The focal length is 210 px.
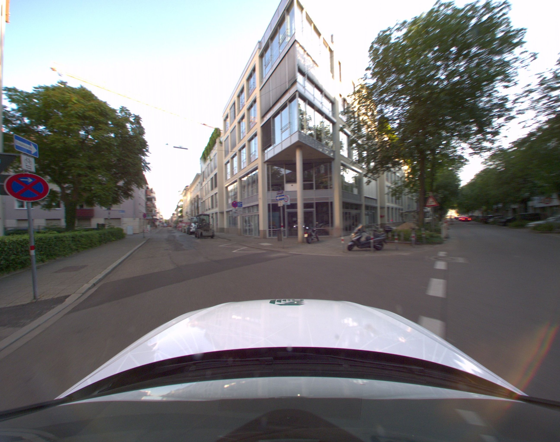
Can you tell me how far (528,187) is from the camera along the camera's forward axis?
2503 cm

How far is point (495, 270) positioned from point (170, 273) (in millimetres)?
9769

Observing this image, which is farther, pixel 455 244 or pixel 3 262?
pixel 455 244

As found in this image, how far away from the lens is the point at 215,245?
570 inches

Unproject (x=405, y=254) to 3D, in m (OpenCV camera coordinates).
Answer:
(5.60, 1.59, 9.65)

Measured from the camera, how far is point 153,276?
6482mm

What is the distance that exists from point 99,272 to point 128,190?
19.8 m

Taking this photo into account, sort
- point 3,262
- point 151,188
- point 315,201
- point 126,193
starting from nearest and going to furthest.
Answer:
point 3,262 → point 315,201 → point 126,193 → point 151,188

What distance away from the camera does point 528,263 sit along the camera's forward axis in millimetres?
6868

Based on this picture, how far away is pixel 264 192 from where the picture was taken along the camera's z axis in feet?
59.6

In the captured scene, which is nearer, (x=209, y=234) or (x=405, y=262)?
(x=405, y=262)

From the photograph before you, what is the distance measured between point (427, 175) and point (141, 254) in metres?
24.5

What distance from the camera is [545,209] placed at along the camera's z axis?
38769mm

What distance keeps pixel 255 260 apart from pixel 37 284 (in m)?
6.26

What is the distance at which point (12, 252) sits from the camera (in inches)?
259

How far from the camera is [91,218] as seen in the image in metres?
33.2

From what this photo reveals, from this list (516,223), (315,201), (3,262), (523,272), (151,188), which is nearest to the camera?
(523,272)

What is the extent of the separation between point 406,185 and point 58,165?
32511 millimetres

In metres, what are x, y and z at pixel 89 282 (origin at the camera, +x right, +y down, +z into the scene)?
(-5.57, 1.76, 6.00)

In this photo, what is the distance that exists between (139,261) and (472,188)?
66400 millimetres

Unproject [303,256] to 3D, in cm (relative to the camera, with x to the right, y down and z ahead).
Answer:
(89, 166, 971)

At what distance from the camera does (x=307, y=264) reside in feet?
24.9

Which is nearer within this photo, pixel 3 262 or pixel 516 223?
pixel 3 262
